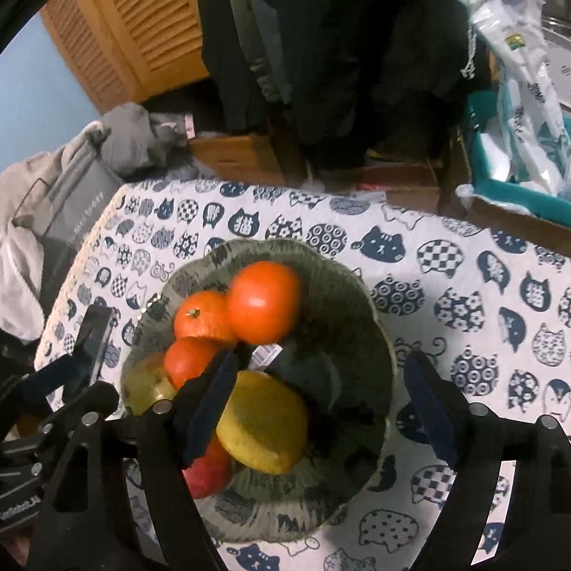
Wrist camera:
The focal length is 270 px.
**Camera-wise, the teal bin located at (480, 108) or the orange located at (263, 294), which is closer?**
the orange

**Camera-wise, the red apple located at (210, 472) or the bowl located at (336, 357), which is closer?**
the red apple

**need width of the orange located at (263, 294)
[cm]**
about 5.3 centimeters

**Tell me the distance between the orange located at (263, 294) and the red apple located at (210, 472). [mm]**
about 131 millimeters

